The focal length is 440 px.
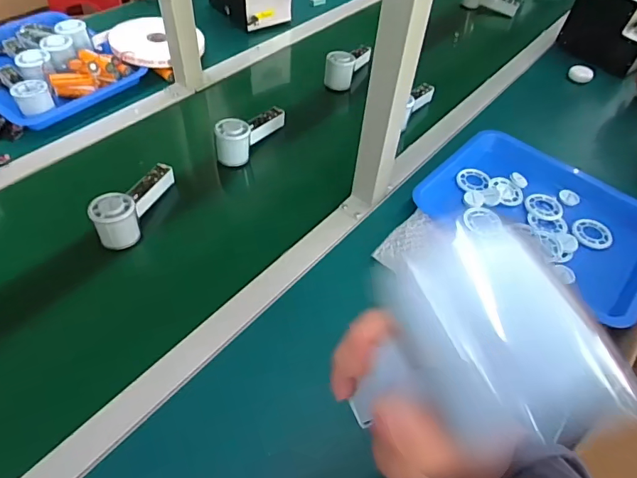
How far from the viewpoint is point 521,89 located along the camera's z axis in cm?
98.5

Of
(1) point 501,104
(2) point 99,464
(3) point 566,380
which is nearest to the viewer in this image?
(3) point 566,380

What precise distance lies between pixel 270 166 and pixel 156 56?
0.43 metres

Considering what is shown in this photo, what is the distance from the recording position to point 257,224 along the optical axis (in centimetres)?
115.3

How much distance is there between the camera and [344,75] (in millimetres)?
863

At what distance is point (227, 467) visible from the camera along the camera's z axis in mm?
458

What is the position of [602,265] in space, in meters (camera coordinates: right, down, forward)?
(0.399, 0.037, 0.619)

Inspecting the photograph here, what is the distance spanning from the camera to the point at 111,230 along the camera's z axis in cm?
57.9

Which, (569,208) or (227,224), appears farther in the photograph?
(227,224)

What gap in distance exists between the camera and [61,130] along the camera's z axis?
77.6 centimetres

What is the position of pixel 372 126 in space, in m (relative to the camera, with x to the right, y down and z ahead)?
(0.071, -0.146, 0.576)

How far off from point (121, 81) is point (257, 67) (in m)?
0.36

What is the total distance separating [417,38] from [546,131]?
0.63 m

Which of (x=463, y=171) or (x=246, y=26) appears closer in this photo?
(x=463, y=171)

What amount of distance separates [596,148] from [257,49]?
73.8 cm

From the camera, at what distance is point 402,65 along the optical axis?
1.637 feet

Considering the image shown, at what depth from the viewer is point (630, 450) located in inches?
18.38

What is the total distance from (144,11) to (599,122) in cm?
100.4

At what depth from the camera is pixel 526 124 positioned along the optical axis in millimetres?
1003

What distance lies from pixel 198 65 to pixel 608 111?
2.659 ft

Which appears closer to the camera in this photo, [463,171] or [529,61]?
[463,171]

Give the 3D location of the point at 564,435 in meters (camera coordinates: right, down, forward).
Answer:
(0.068, 0.054, 0.122)

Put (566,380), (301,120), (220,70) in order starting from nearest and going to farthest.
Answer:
(566,380) → (220,70) → (301,120)
